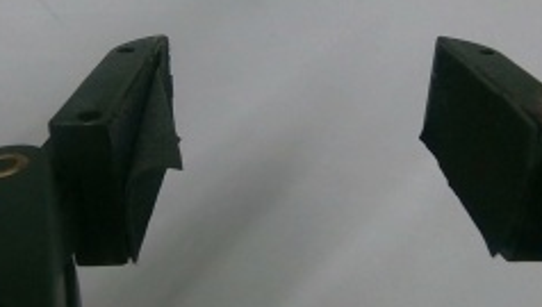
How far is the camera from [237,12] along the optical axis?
0.165m

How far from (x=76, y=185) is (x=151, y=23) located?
0.312 ft

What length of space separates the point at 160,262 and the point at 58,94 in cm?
5.9

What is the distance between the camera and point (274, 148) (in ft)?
0.511

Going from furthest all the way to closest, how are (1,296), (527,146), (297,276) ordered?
(297,276) → (527,146) → (1,296)

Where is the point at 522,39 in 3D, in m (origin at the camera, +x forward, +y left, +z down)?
(0.181, -0.095, -0.043)

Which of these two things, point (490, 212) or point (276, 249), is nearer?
point (490, 212)

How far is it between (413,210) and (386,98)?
0.124ft

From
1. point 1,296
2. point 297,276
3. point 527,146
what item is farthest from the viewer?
point 297,276

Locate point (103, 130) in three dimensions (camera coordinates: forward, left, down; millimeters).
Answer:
(75, 25, -4)

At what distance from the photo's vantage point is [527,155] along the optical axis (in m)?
0.078

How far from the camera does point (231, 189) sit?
0.494 ft

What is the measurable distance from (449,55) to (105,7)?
0.112 m

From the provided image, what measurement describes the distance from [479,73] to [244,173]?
8.0cm

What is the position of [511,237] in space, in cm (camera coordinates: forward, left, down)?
(8.5, -4.1, 1.4)

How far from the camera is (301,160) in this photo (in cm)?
15.6

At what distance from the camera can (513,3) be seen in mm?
185

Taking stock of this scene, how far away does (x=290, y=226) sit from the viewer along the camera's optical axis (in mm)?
151

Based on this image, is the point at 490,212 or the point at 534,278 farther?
the point at 534,278

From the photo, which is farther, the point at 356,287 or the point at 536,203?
the point at 356,287

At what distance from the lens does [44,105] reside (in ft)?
0.484

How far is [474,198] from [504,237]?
0.033 ft

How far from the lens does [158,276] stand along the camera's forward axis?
5.56 inches
